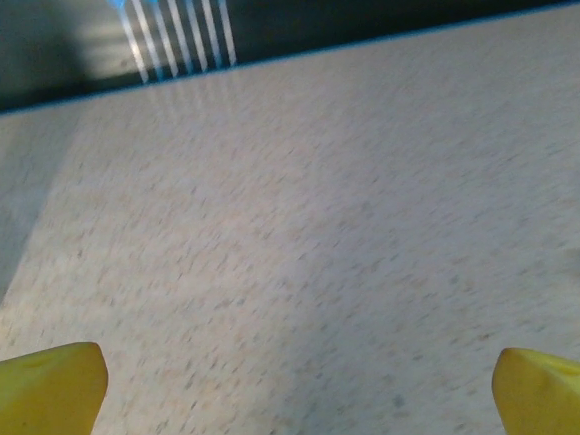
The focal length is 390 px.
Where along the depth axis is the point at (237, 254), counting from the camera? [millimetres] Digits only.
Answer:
269
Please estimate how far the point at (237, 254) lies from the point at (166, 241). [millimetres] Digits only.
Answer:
56
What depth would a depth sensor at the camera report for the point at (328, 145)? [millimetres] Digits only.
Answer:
348
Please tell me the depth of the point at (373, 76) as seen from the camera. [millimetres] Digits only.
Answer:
430
